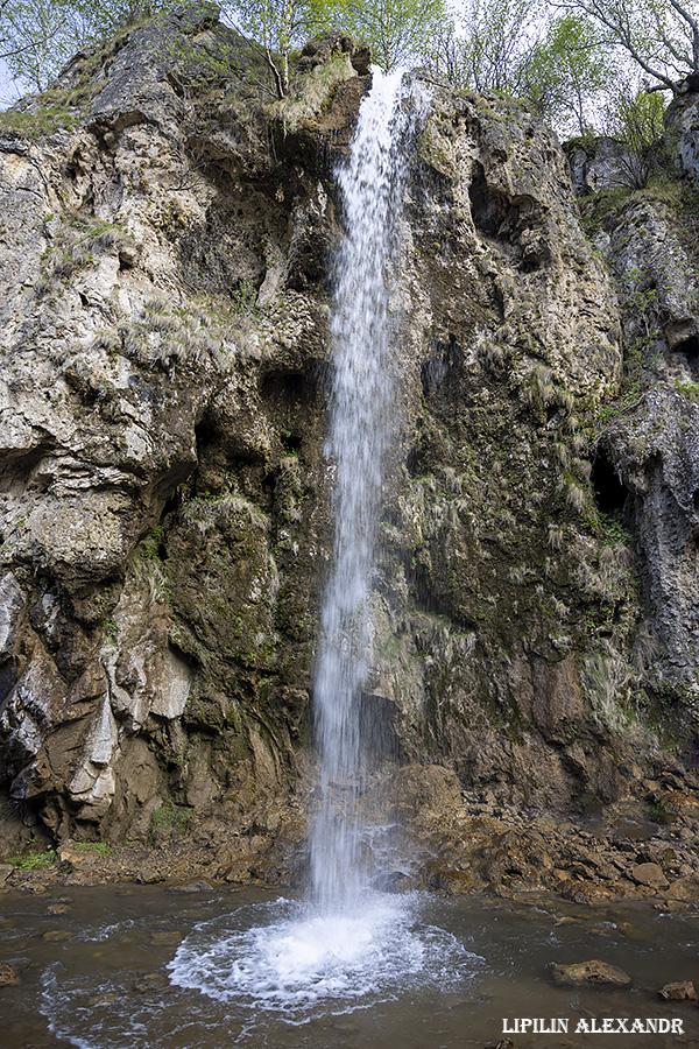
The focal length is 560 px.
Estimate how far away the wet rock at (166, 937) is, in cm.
557.0
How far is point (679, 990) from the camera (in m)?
4.512
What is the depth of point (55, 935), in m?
5.547
